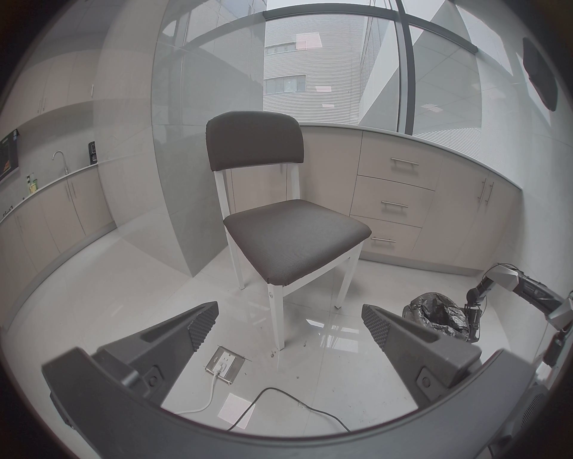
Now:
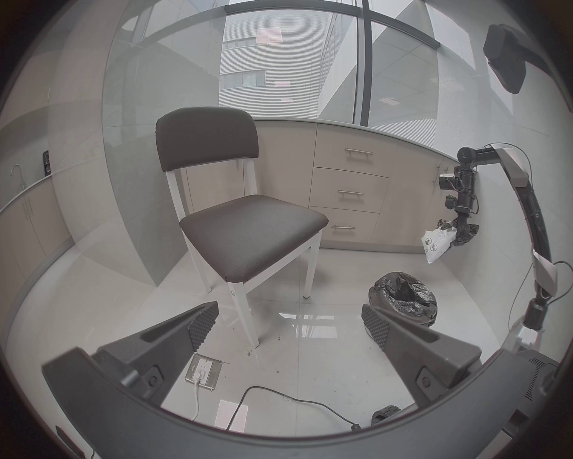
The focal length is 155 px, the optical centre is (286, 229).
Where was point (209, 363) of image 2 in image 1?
[232, 357]
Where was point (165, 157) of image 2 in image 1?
[214, 157]
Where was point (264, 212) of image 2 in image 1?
[307, 218]
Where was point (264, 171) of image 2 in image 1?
[307, 176]
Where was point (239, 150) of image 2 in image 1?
[285, 154]
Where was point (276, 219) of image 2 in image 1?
[319, 226]
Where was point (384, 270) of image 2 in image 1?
[423, 289]
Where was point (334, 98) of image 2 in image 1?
[378, 104]
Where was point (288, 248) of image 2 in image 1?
[330, 256]
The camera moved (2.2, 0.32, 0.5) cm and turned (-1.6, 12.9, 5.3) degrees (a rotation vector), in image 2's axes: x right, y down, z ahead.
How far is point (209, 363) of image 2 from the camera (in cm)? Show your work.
Match in image 1: (232, 357)
Lens distortion: too large to triangulate
Depth ≈ 42.8 cm
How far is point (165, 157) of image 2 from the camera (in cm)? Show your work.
Match in image 1: (214, 157)
Lens distortion: too large to triangulate
Depth ≈ 36.3 cm
